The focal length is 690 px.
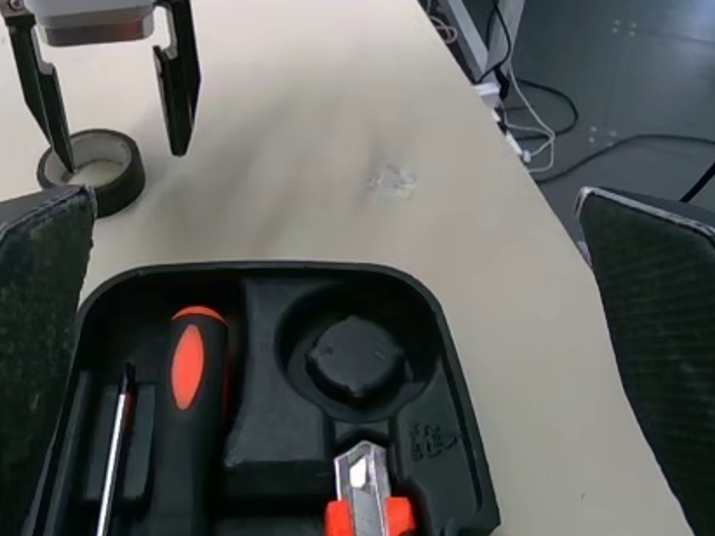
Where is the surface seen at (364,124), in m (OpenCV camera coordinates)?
(0.004, -0.088, 0.419)

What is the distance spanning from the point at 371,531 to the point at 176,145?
21.7 cm

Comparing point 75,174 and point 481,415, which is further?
point 75,174

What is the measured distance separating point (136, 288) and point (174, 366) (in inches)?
1.51

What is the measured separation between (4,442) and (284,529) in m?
0.17

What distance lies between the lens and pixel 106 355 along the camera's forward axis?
0.26m

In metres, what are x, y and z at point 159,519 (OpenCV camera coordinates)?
(-0.062, 0.078, 0.210)

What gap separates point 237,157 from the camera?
397 mm

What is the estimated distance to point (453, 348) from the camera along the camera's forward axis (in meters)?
0.26

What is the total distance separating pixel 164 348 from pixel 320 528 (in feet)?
0.29

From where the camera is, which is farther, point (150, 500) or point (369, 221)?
point (369, 221)

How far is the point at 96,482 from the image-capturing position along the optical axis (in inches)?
8.96

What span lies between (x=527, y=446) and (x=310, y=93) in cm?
27.2

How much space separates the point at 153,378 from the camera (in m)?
0.26

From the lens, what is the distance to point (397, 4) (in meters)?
0.53

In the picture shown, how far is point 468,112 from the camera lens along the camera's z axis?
1.404 feet

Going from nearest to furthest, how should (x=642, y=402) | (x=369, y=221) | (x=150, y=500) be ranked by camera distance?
(x=642, y=402) < (x=150, y=500) < (x=369, y=221)

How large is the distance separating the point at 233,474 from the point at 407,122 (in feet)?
0.86

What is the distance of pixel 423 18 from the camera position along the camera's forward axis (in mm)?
515

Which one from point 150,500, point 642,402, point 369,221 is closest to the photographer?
point 642,402

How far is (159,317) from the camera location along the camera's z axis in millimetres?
267

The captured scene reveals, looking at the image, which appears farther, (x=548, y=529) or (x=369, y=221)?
(x=369, y=221)

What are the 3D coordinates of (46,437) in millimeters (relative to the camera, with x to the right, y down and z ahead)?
(-36, 19, 76)
